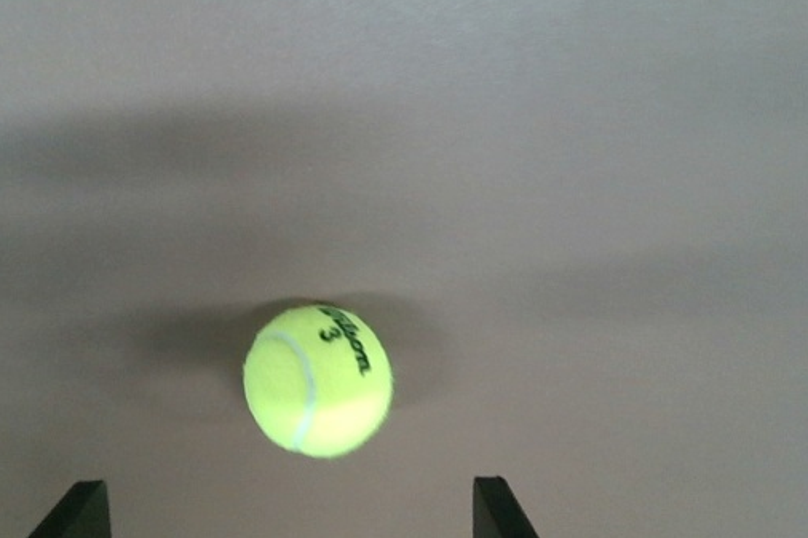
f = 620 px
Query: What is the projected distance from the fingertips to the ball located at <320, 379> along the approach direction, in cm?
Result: 9.1 centimeters.
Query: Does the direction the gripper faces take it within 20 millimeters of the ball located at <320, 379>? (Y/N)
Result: Y.
